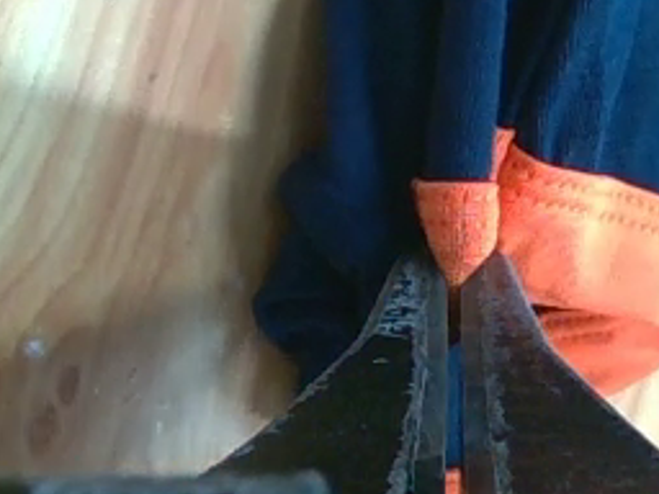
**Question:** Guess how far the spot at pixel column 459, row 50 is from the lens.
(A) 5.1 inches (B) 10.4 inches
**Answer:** (A) 5.1 inches

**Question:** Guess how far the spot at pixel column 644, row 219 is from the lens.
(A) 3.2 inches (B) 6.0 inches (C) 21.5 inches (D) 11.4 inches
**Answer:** (B) 6.0 inches

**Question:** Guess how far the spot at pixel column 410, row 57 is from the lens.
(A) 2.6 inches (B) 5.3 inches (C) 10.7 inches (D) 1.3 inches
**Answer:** (B) 5.3 inches

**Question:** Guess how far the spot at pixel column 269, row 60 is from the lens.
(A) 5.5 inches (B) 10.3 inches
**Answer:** (A) 5.5 inches

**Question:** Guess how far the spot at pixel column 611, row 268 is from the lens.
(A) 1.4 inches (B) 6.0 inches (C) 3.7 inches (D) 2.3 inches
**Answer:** (B) 6.0 inches

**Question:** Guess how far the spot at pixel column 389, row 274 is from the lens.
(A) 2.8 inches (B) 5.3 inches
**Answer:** (B) 5.3 inches

